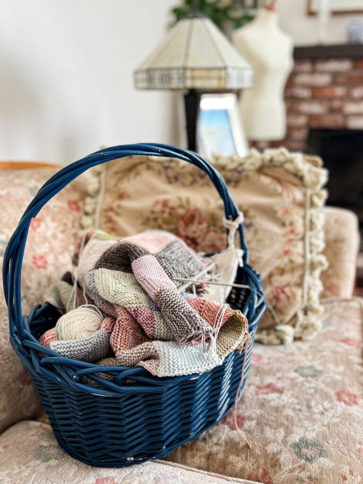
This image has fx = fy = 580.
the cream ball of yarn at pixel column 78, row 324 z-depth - 37.4 in
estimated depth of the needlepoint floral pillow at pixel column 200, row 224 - 49.9 in
